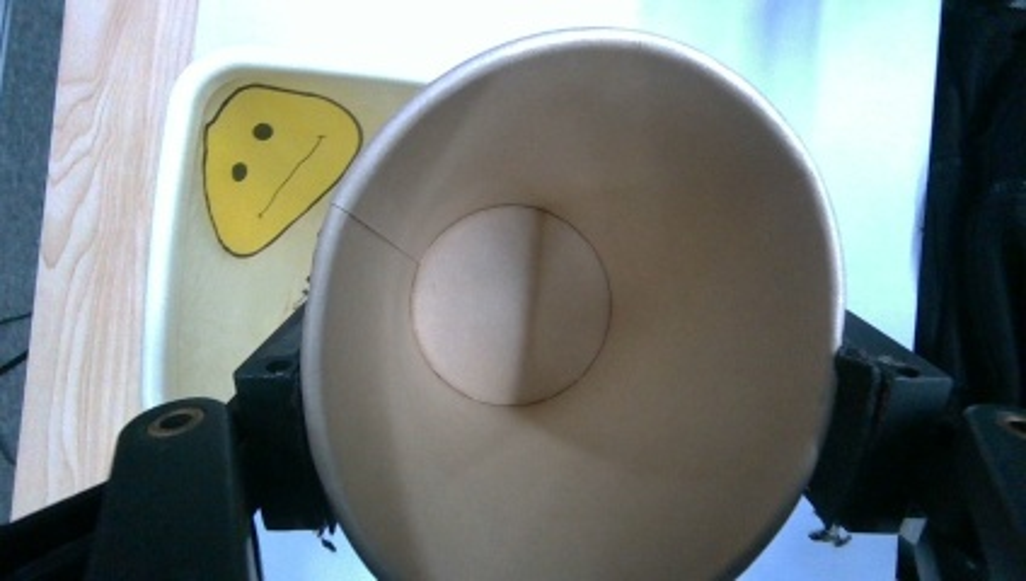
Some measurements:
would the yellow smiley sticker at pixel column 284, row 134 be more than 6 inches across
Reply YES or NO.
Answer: NO.
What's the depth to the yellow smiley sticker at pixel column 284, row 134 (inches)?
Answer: 9.0 inches.
